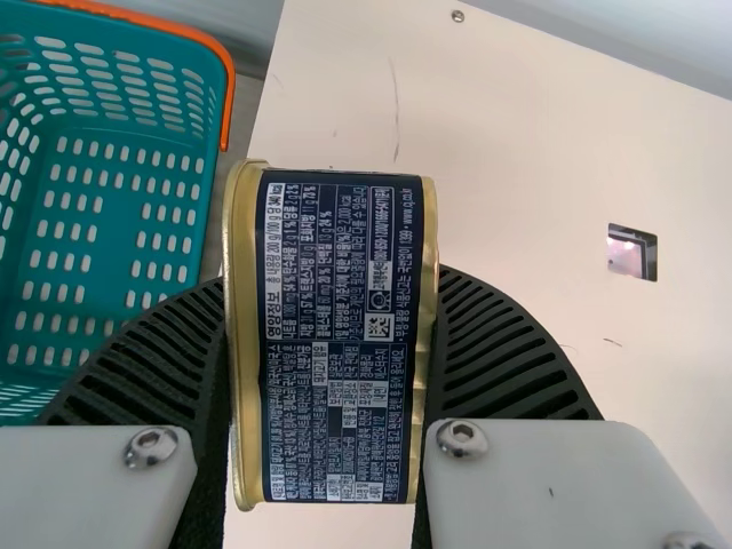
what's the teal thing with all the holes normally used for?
holding or carrying things
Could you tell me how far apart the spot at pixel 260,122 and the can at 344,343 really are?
33.2 centimetres
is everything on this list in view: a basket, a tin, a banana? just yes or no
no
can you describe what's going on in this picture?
a gripper with black ribbed fingers is holding a gold-edged tin with a dark label covered in korean text. below it is a pale, flat surface with a few scuff marks and a small square cutout. a teal plastic basket with an orange handle sits off to the left.
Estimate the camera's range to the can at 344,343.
10.4 centimetres
